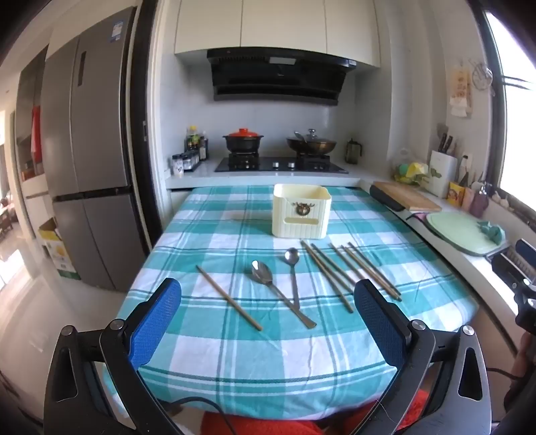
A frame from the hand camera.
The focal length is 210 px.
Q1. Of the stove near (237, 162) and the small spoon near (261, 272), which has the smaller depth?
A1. the small spoon

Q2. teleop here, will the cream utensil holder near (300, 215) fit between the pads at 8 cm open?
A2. no

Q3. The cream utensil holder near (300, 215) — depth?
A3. about 0.561 m

